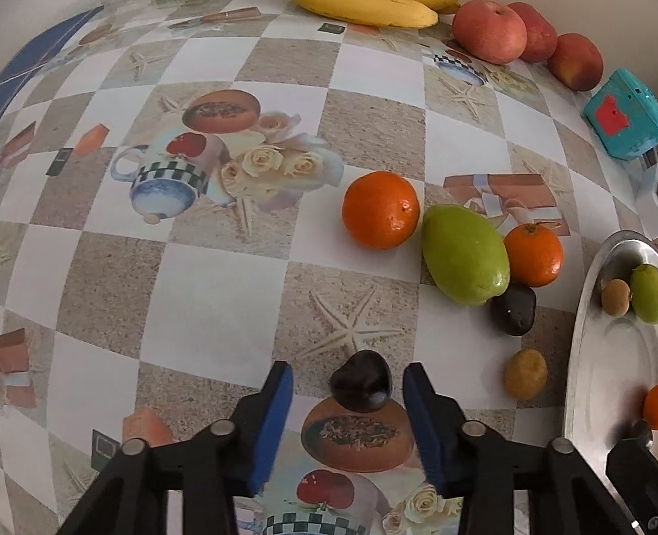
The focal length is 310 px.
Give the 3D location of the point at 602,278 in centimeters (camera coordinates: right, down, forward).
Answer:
(19.4, 0.4, 15.7)

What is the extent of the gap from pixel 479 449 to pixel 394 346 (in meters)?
0.079

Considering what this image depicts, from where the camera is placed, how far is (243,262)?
145 millimetres

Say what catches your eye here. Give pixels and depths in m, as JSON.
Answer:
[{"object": "green fruit", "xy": [466, 255], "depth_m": 0.123}, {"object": "small yellow-brown fruit", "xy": [525, 374], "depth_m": 0.122}, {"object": "small dark fruit", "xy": [362, 381], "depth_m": 0.116}]

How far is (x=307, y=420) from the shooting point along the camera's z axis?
0.413 ft

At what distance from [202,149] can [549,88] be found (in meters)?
0.342

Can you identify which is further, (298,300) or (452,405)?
(298,300)

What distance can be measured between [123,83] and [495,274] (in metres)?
0.290

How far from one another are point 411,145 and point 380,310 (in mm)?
103

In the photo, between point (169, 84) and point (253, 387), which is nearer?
point (253, 387)

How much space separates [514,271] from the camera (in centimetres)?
13.8

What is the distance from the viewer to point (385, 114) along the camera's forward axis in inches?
7.05

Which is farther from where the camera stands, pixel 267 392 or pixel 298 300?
pixel 298 300

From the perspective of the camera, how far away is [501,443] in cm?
6.3

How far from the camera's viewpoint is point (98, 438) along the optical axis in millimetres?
109

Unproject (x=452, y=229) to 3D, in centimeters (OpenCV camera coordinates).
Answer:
(5.4, -1.7, 12.9)

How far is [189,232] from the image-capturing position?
14.8cm

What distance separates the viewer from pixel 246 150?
164 mm
